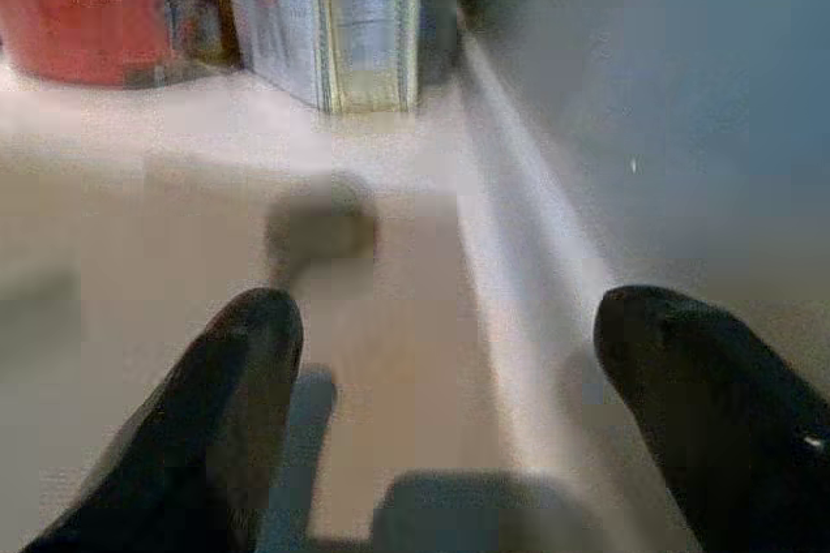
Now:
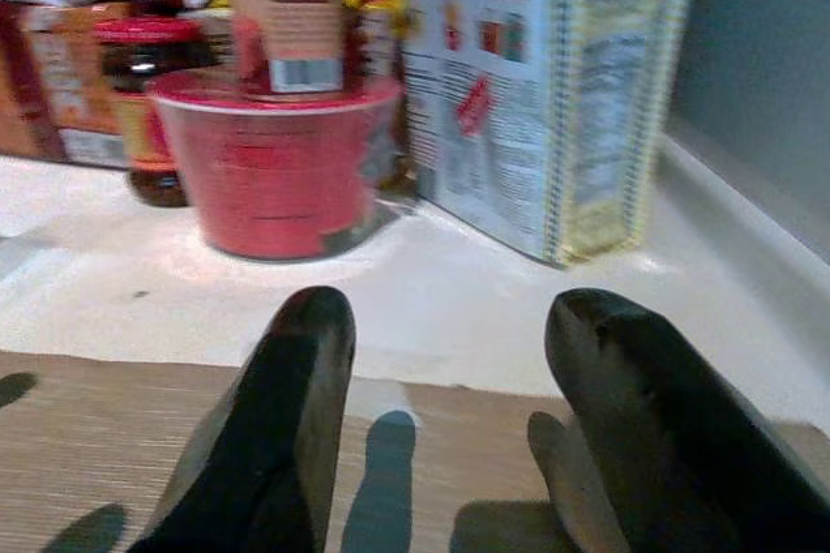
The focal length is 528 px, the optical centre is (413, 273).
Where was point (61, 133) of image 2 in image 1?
out of view
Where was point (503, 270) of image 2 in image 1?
[284, 113]
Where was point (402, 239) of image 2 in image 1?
[207, 88]
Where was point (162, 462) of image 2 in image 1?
out of view
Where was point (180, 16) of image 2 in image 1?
out of view
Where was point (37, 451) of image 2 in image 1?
out of view
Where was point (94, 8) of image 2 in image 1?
out of view
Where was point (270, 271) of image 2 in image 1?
[69, 92]
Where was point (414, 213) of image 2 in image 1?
[230, 75]
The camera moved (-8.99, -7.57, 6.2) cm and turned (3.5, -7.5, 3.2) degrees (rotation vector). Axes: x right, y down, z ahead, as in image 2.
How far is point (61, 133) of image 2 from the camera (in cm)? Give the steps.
In image 1: out of view, so can't triangulate
Depth by eye ≈ 38.9 cm
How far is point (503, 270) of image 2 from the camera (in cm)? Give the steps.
In image 1: (284, 113)
Lens distortion: small
Corrected for the turn = (284, 113) rotated by (-3.5, 7.5, -3.2) degrees = (349, 156)
Disparity in x = 349 - 503 = -154 px
Pixels from centre = 349 - 413 = -64 px
Depth = (focal length * move right - pixels from centre * move ahead) / disparity = (528 * (-8.99) - (-64) * 6.2) / (-154) = (-4746.72 - (-396.8)) / (-154) = -4349.92 / (-154) = 28.2 cm
